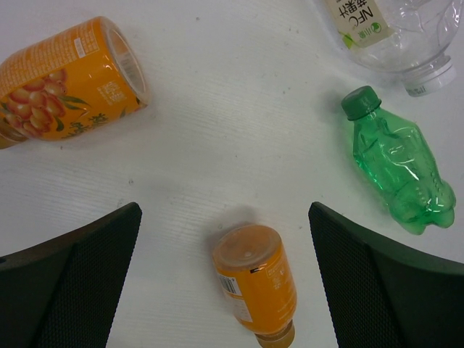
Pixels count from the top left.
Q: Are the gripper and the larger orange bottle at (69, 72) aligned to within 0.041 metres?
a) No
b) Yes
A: a) No
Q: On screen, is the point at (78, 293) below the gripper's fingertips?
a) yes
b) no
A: a) yes
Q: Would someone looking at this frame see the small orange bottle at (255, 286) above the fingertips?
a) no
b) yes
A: a) no
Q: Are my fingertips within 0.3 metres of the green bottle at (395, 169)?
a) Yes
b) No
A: a) Yes
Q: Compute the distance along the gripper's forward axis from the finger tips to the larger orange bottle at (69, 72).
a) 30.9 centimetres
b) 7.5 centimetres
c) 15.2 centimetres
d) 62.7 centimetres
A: b) 7.5 centimetres
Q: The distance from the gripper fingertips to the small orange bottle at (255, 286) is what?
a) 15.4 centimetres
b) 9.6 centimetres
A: b) 9.6 centimetres
